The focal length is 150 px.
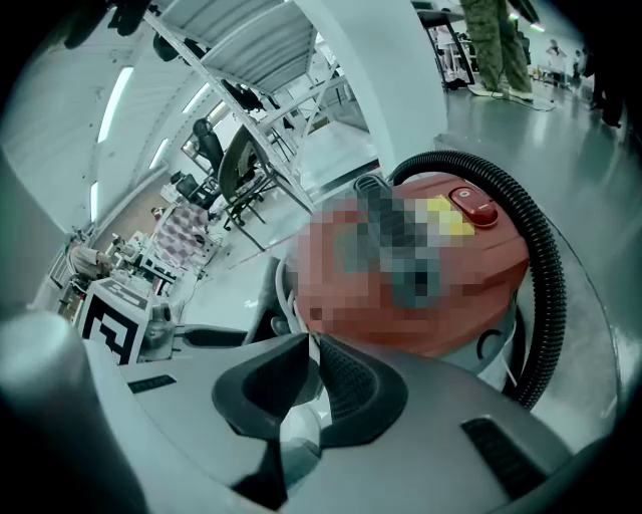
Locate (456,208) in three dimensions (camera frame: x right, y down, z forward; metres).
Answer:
(0.134, -0.050, 0.115)

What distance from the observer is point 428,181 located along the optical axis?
0.155 metres

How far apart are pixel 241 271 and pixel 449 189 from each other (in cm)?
125.9

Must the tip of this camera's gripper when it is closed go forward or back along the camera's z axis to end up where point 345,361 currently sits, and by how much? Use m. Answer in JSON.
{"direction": "back", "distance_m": 0.031}

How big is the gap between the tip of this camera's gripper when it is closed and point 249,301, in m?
0.928

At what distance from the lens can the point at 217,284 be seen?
122.8 centimetres

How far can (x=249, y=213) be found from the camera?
1.670m

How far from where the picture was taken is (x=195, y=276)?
1.646 metres

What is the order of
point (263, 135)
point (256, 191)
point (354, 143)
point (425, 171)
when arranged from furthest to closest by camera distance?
1. point (354, 143)
2. point (256, 191)
3. point (263, 135)
4. point (425, 171)

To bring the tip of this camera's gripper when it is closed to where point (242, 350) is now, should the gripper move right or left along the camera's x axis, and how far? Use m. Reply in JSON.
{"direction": "left", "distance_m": 0.037}

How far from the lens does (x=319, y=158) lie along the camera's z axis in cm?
104.6

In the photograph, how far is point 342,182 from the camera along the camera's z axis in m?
0.811

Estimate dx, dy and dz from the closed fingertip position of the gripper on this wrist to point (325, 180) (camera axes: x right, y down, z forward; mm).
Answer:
(38, -499, 697)

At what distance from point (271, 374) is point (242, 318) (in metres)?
0.961

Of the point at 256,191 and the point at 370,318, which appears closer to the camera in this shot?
the point at 370,318

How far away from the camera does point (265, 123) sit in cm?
54.6

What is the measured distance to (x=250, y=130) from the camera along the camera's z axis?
516 mm

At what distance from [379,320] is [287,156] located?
2893mm

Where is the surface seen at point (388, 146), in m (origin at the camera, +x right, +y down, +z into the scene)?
(0.247, -0.406, 0.446)

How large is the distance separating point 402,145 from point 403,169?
10.37 inches

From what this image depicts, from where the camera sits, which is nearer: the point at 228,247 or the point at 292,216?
the point at 292,216

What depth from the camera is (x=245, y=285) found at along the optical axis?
0.995m

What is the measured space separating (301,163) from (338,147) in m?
0.348

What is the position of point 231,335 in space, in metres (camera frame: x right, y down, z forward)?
(-0.118, 0.102, 0.174)

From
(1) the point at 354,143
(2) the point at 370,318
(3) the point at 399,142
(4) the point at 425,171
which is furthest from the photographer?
(1) the point at 354,143

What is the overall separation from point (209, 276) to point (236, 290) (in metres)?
0.678

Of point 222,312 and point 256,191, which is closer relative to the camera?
point 256,191
